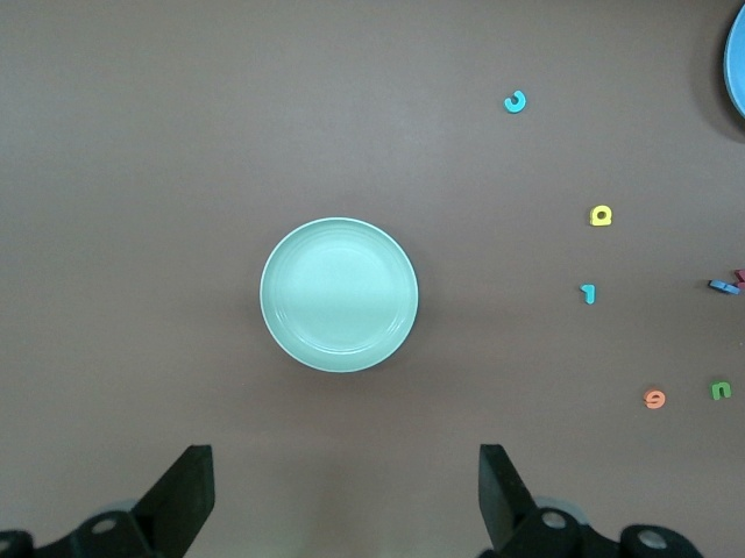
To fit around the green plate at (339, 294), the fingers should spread 20 cm.
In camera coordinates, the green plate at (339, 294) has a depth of 58 cm.
